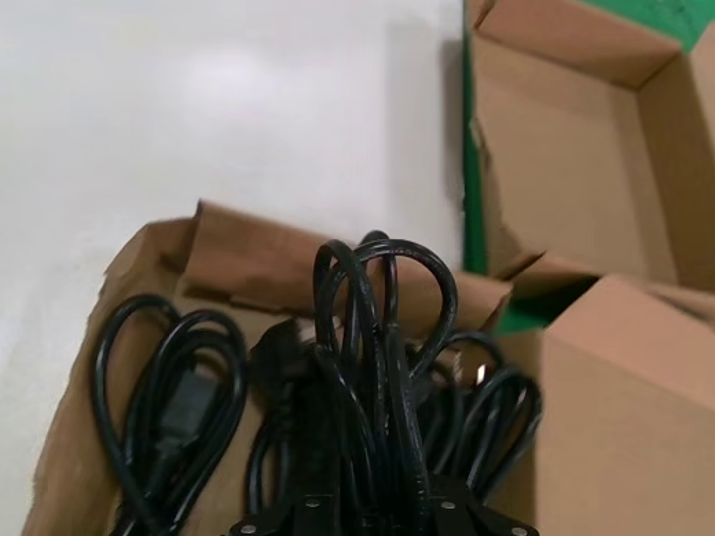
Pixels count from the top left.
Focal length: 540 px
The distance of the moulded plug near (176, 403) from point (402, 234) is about 18.3 cm.
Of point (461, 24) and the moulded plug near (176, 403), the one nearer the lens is the moulded plug near (176, 403).
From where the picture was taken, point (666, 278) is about 42.3 cm away.
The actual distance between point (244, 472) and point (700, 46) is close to 50.9 cm.
